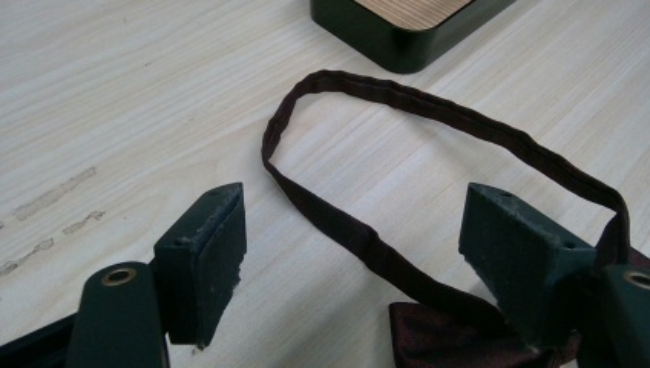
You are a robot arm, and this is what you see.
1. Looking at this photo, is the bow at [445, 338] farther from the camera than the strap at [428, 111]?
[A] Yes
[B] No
[B]
